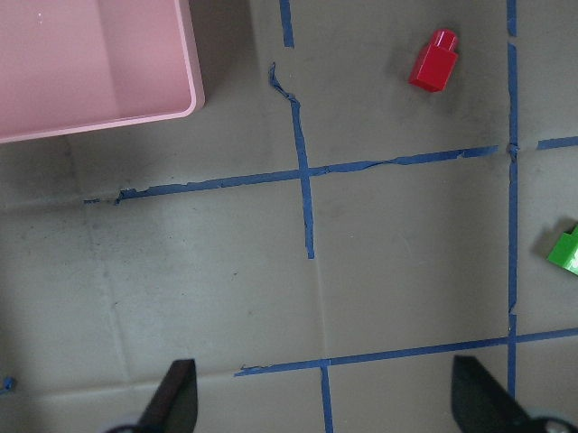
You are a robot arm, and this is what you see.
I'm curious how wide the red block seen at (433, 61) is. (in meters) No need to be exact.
about 0.04 m

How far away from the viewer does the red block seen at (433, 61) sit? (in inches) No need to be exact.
about 17 in

